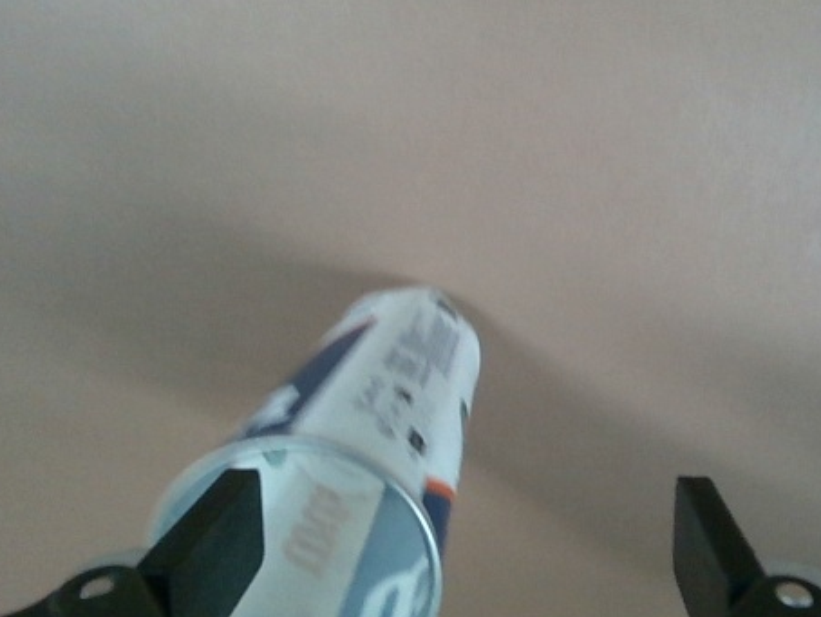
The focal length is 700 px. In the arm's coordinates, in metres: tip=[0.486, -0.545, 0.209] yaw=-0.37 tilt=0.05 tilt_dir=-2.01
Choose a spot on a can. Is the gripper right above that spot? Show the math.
Can: pixel (353, 449)
Going straight down, the gripper lands at: (496, 311)
Offset right in the picture ≈ -0.031 m
Offset up in the picture ≈ 0.008 m, after correcting for the viewing angle (in raw pixels, the point is below the landing spot)
Picture right, in the arm's axes = (cos(yaw), sin(yaw)) = (cos(-0.37), sin(-0.37)) = (0.932, -0.362)
Picture up, in the arm's axes = (-sin(yaw), cos(yaw)) = (0.362, 0.932)
Move = offset right × picture right + offset up × picture up = -0.031 × (0.932, -0.362) + 0.008 × (0.362, 0.932) = (-0.026, 0.019) m
Target = tip + move = (0.486, -0.545) + (-0.026, 0.019) = (0.460, -0.526) m
Length of the move = √((-0.026)² + 0.019²) = 0.032 m
Lined up (within 0.02 m)? 0.032 ≥ 0.02, so no
